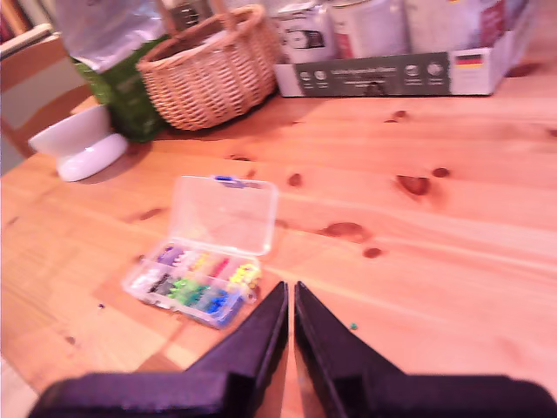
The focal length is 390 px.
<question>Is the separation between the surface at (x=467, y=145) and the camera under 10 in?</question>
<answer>No</answer>
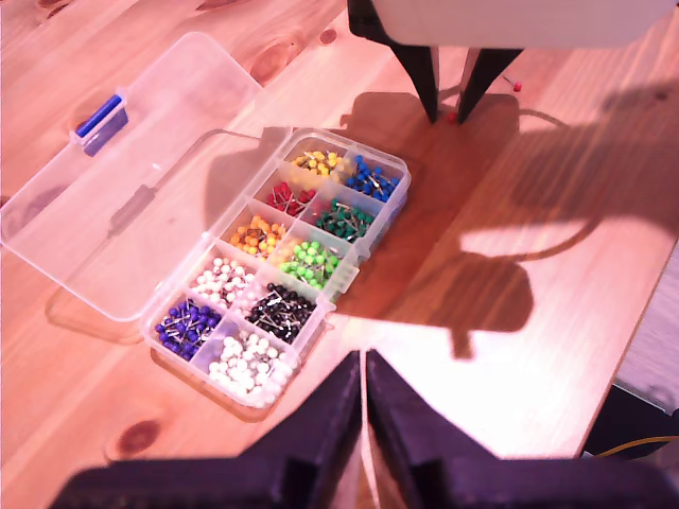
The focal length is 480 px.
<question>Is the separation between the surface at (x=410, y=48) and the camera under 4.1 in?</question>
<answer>No</answer>
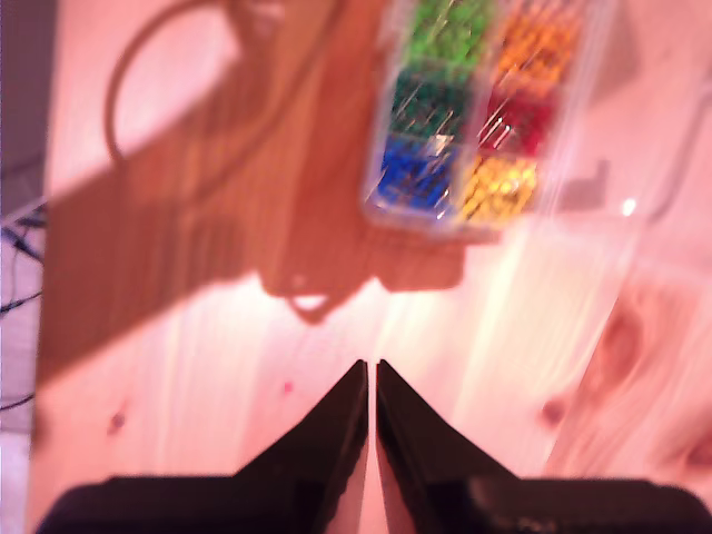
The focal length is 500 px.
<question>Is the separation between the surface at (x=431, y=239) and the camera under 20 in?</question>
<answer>Yes</answer>
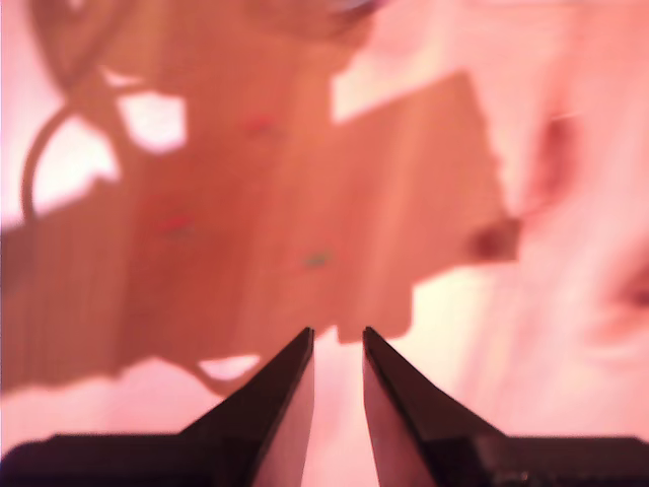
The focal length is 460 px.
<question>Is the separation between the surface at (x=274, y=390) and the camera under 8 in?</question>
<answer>Yes</answer>
